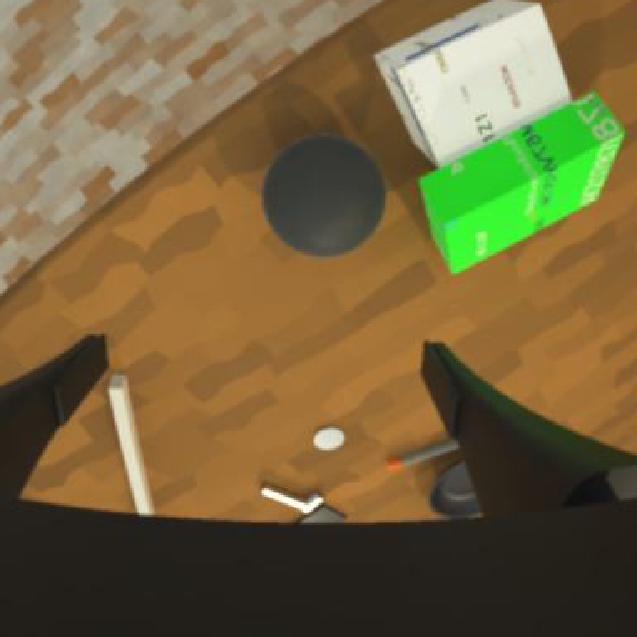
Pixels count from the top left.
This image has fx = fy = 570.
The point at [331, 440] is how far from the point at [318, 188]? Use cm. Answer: 20.7
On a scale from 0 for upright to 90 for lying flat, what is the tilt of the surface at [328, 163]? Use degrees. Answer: 38
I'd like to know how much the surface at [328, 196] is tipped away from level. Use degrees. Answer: 22
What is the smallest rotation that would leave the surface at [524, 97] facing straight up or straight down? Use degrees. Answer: 0
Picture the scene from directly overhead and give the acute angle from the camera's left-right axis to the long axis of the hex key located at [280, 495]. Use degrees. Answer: 39
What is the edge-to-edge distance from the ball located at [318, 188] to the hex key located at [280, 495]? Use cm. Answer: 20.1
